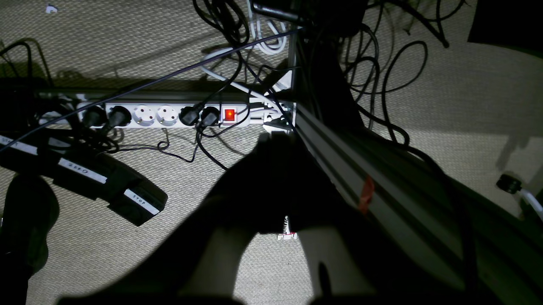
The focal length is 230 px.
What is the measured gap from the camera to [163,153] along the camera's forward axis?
0.63m

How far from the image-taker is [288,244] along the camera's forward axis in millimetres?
869

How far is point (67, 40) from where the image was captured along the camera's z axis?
0.49m

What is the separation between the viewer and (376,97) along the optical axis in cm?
66.4

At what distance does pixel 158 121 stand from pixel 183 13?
0.803 feet

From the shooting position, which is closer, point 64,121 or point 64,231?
point 64,121

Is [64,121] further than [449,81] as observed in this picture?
No

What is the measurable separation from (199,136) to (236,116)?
166mm

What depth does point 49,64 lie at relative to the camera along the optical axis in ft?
1.65

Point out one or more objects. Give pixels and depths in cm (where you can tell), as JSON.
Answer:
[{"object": "aluminium frame bar", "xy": [360, 178]}, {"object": "black labelled box", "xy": [106, 178], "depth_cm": 58.2}, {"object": "white power strip", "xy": [170, 116], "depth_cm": 49.0}]

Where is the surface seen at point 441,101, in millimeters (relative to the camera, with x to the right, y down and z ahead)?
(509, -166, 703)

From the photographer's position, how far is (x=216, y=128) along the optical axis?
2.039 feet

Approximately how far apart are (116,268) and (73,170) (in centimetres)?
39.2

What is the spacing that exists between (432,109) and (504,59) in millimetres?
251

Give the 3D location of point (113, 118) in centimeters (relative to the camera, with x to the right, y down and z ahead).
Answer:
(-31.9, -7.2, 45.0)

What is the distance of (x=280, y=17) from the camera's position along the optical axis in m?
0.45

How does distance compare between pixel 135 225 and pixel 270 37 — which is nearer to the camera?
pixel 270 37

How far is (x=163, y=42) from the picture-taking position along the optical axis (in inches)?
20.44
